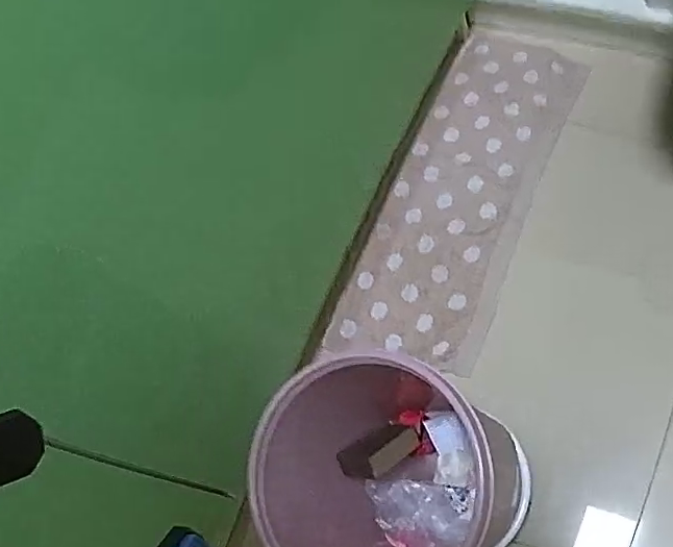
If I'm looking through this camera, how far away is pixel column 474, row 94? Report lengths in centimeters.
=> 98.1 centimeters
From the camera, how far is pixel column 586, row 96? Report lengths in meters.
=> 0.916 meters
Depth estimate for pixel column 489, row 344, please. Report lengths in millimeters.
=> 795 millimeters
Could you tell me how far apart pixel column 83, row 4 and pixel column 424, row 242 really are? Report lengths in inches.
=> 23.5 inches
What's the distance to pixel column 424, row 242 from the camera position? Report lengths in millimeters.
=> 890 millimeters
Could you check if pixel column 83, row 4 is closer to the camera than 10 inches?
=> no
